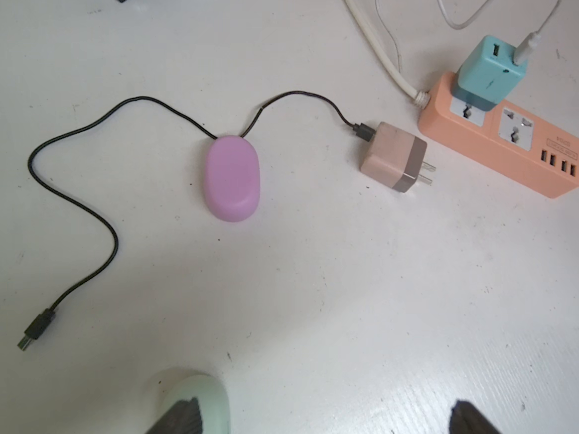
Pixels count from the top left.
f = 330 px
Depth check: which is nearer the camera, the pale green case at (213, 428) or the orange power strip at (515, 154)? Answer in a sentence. Between the pale green case at (213, 428) and the orange power strip at (515, 154), the one closer to the camera is the pale green case.
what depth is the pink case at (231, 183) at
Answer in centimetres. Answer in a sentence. The camera is separated from the pink case at (231, 183) by 23.6 cm.
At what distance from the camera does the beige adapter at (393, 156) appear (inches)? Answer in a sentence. The beige adapter at (393, 156) appears at a camera distance of 10.8 in.
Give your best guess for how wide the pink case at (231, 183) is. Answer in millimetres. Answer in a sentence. To fit around the pink case at (231, 183), the fingers should spread 39 mm.
